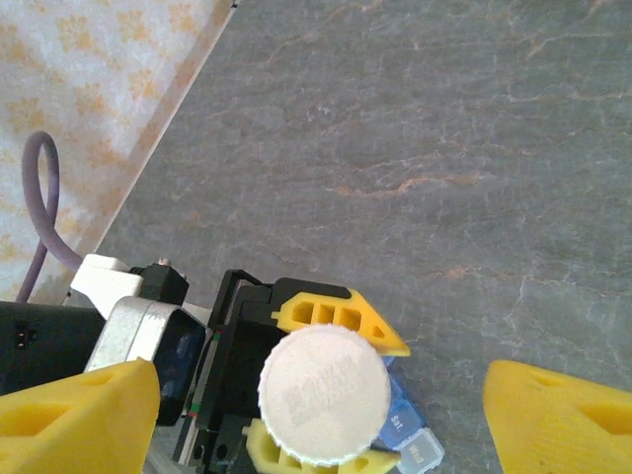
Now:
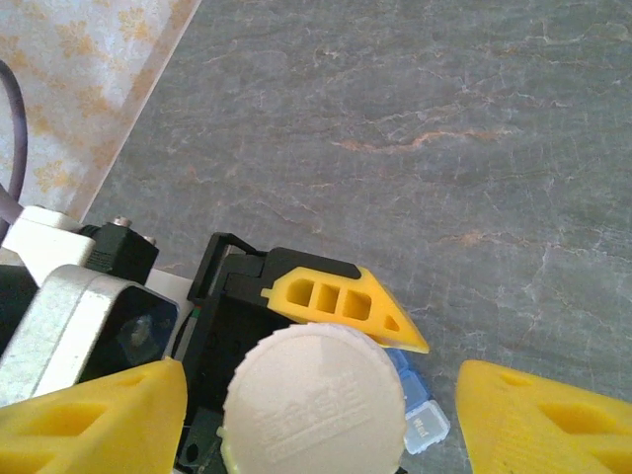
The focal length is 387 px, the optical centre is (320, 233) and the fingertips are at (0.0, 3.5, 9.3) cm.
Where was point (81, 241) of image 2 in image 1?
[133, 279]
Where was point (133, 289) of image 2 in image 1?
[179, 312]
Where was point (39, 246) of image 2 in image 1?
[100, 284]
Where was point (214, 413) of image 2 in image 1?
[239, 417]
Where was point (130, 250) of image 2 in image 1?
[171, 283]
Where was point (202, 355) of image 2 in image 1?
[225, 371]
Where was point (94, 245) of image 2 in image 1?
[143, 281]
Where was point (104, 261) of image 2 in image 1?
[153, 292]
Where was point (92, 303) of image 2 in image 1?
[151, 322]
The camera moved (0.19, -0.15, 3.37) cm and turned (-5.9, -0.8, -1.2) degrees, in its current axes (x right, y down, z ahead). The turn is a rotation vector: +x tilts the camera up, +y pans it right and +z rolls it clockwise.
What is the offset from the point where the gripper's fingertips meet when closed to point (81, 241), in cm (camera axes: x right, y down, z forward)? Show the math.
In image 1: (133, 279)
Lens distortion: small
Without the rotation = (133, 279) rotated by (5.9, 0.8, 1.2) degrees = (140, 235)
Parallax in x = 140 - 81 = 59 px
Pixels from centre = 140 - 320 = -180 px
Depth = (focal length · move right - pixels from centre · move ahead) / parallax = (387 · 0.19 - (-180) · 3.37) / 59 = (73.53 - (-606.6)) / 59 = 680.13 / 59 = 11.5 cm
Right of the camera = (x - centre x) · depth / focal length = (81 - 320) · 11.5 / 387 = -7.1 cm
Down from the camera = (y - centre y) · depth / focal length = (241 - 233) · 11.5 / 387 = 0.2 cm
Offset = (right, down, depth) - fingertips = (-7.1, 0.2, 11.5) - (0.0, 3.5, 9.3) = (-7.1, -3.3, 2.2) cm
Between the fingers? no
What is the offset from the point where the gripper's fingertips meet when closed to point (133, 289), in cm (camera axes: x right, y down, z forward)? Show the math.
In image 1: (179, 312)
Lens distortion: small
Without the rotation = (179, 312) rotated by (5.9, 0.8, 1.2) degrees = (186, 268)
Parallax in x = 186 - 133 = 53 px
Pixels from centre = 186 - 320 = -134 px
Depth = (focal length · move right - pixels from centre · move ahead) / parallax = (387 · 0.19 - (-134) · 3.37) / 53 = (73.53 - (-451.58)) / 53 = 525.11 / 53 = 9.9 cm
Right of the camera = (x - centre x) · depth / focal length = (133 - 320) · 9.9 / 387 = -4.8 cm
Down from the camera = (y - centre y) · depth / focal length = (289 - 233) · 9.9 / 387 = 1.4 cm
Offset = (right, down, depth) - fingertips = (-4.8, 1.4, 9.9) - (0.0, 3.5, 9.3) = (-4.8, -2.1, 0.6) cm
Between the fingers? maybe
